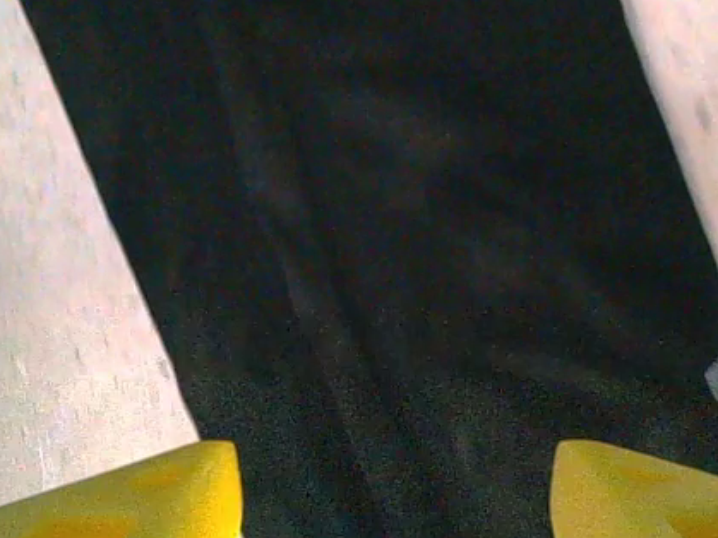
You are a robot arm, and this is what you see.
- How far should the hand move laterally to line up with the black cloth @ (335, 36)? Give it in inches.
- 0.7in left.
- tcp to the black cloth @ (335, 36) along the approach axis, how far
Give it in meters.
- 0.156m.
